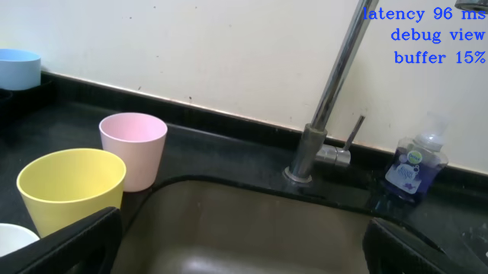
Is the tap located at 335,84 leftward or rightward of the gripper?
right
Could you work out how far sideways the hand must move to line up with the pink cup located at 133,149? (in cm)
13.4 to the left
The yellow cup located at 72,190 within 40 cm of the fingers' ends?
Yes.
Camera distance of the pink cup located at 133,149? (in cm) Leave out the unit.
27.8
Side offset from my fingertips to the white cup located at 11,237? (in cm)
21.6 to the left
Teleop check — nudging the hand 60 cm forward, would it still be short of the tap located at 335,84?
No.
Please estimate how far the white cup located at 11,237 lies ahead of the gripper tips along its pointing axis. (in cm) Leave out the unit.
5.7
